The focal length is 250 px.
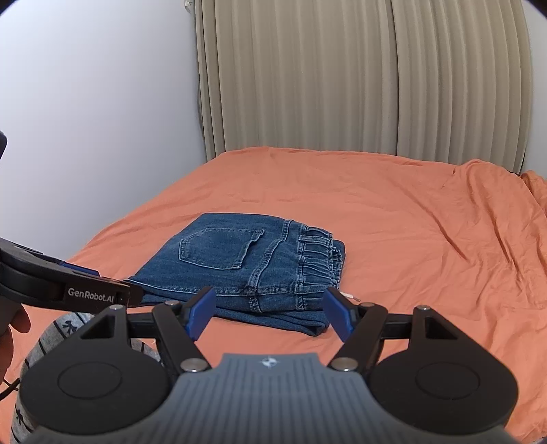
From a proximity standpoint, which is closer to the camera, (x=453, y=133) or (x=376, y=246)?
(x=376, y=246)

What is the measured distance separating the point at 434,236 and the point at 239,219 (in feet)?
1.414

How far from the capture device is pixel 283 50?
142.8 centimetres

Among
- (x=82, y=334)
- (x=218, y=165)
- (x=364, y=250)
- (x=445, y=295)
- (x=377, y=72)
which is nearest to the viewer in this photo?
(x=82, y=334)

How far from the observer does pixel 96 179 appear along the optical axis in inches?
41.39

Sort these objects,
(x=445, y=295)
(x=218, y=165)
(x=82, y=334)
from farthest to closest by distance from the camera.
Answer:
(x=218, y=165), (x=445, y=295), (x=82, y=334)

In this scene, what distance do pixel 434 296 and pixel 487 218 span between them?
0.398 metres

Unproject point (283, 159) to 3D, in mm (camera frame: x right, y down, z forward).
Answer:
(31, -291, 1012)

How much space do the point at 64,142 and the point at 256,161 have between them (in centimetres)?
92.0

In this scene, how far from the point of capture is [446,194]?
2.187 feet

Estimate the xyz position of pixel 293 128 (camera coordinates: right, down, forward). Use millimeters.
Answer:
(120, -720, 1690)

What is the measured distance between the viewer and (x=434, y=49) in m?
1.015

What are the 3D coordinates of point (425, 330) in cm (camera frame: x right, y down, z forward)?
(4.9, 3.2, 6.8)

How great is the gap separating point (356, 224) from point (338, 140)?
48.74 inches

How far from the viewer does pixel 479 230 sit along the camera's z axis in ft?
1.586

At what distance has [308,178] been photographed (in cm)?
83.4

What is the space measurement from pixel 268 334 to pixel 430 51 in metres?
1.705

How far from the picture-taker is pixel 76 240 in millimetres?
955

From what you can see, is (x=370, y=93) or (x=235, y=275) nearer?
(x=235, y=275)

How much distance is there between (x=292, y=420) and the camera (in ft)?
0.130

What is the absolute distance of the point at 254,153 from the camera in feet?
3.713

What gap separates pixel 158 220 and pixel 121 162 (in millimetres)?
881

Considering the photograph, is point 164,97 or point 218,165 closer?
point 218,165
